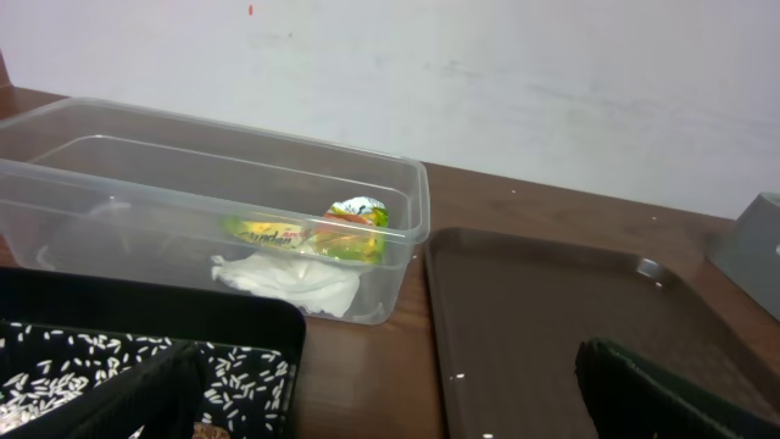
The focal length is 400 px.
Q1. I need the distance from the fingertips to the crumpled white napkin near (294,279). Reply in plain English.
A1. From the fingertips, the distance to the crumpled white napkin near (294,279) comes to 20.8 centimetres.

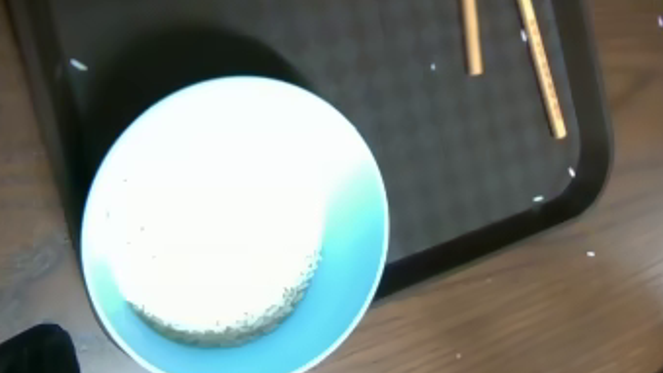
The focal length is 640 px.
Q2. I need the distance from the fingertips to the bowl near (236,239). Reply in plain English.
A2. From the fingertips, the distance to the bowl near (236,239) comes to 19.0 centimetres.

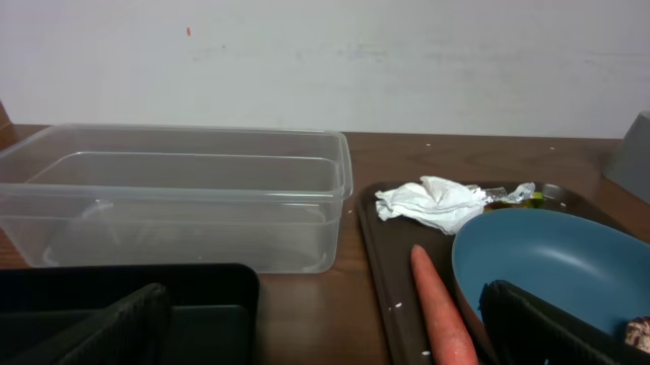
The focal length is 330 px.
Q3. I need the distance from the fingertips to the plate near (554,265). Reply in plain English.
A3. From the fingertips, the distance to the plate near (554,265) comes to 32.4 centimetres.

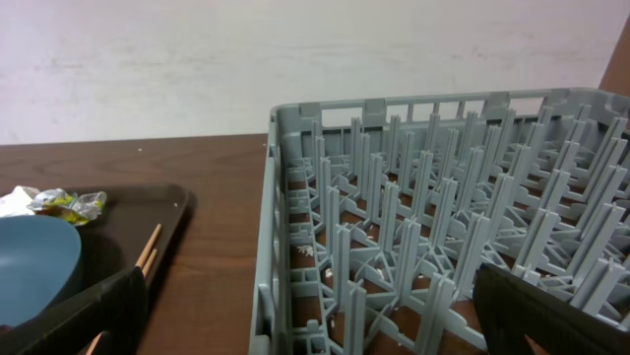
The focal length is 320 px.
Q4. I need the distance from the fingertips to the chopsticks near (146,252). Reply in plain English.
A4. From the fingertips, the distance to the chopsticks near (146,252) comes to 30.2 centimetres.

